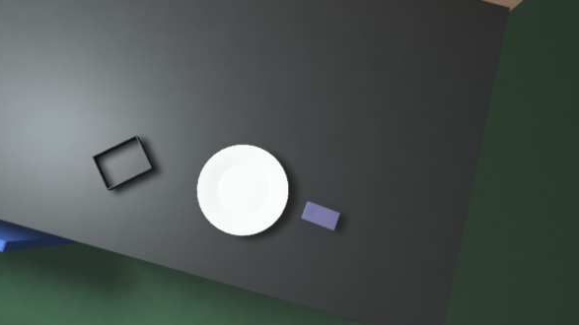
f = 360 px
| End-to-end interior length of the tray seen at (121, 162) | 13.6 cm |
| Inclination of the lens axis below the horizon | 80 deg |
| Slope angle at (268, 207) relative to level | 19 deg |
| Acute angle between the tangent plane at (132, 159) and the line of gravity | 90 deg |
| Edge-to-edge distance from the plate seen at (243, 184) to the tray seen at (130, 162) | 13.8 cm |
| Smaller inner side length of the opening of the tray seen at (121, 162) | 10.5 cm |
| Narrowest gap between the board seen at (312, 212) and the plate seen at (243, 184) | 5.7 cm |
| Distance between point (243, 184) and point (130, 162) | 33.8 cm |
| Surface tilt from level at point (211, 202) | 21 deg |
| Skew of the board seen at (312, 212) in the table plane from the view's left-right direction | 20 deg |
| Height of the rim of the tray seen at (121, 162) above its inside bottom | 2.7 cm |
